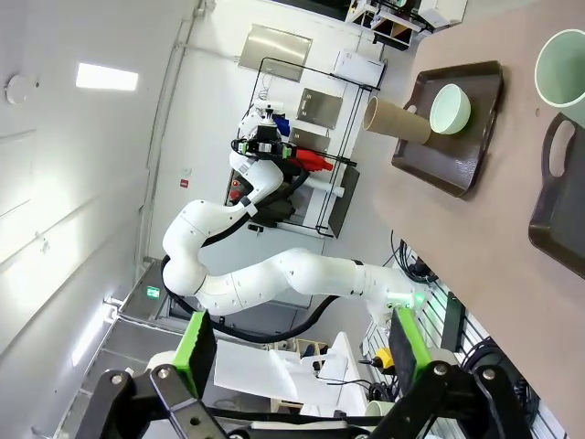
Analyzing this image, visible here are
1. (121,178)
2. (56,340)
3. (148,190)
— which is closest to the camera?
(56,340)

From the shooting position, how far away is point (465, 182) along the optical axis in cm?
59.5

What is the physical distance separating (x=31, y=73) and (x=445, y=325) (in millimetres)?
2301

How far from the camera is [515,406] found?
0.236ft

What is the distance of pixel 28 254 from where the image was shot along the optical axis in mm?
1745

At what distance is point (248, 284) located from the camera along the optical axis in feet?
2.797

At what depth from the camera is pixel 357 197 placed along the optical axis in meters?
3.643

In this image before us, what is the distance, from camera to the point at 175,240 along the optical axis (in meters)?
0.795

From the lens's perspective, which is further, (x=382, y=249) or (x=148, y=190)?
(x=148, y=190)

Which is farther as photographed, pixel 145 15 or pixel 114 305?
pixel 114 305

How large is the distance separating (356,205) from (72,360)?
3425 millimetres

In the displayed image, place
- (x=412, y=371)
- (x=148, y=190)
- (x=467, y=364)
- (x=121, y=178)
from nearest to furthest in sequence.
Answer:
(x=412, y=371) → (x=467, y=364) → (x=121, y=178) → (x=148, y=190)

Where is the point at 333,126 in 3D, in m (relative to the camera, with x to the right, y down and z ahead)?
(0.450, -1.235, 3.967)

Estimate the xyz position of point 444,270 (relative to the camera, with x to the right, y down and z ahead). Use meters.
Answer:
(0.293, 0.086, 0.611)

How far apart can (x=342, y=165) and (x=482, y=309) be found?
12.210 ft

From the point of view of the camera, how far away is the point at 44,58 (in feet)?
4.596

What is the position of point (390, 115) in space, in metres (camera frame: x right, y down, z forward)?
(0.220, -0.259, 0.726)

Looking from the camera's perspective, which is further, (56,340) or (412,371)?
(56,340)

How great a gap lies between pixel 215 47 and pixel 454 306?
13.202 ft

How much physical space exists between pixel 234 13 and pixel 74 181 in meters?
2.790

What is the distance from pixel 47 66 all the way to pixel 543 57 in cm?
231.8

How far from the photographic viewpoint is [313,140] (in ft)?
13.248

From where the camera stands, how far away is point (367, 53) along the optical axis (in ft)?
11.910
